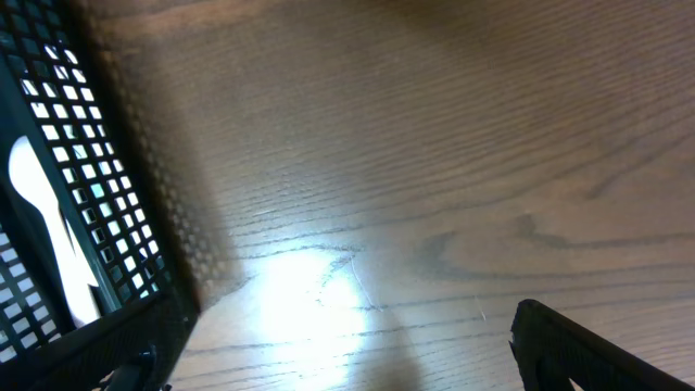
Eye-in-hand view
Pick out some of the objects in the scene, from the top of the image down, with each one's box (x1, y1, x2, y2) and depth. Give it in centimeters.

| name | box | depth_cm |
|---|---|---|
| black plastic basket | [0, 0, 198, 388] | 19.9 |
| white plastic spoon | [9, 136, 99, 327] | 25.4 |

